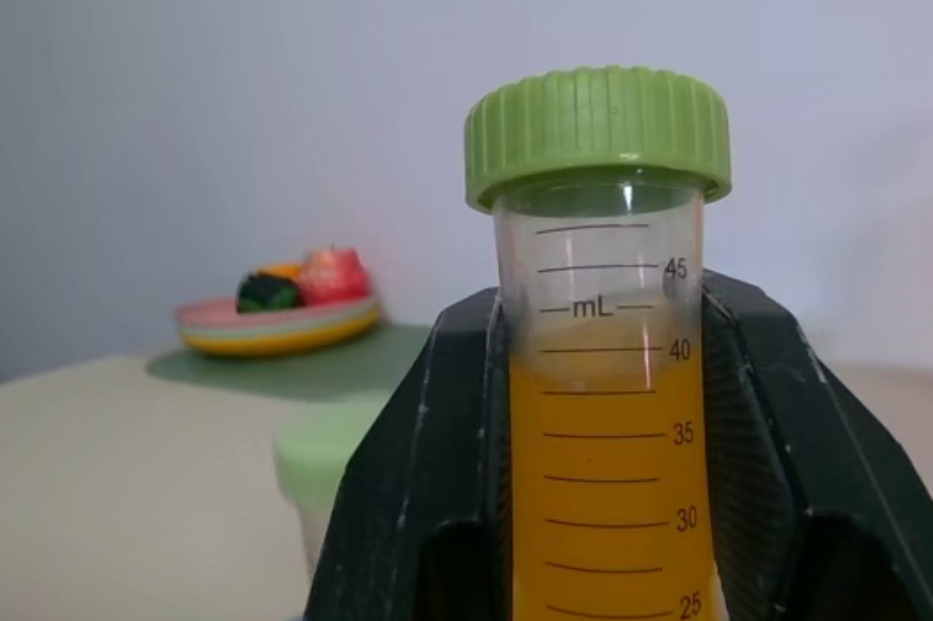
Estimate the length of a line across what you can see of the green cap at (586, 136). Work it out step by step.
Physical size ~ 3.2 cm
Endpoints: (466, 142), (727, 130)
Size in the image = sqrt((727 - 466)**2 + (142 - 130)**2) = 261 px
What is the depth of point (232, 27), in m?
0.801
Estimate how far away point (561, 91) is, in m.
0.077
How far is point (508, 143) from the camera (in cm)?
8.0
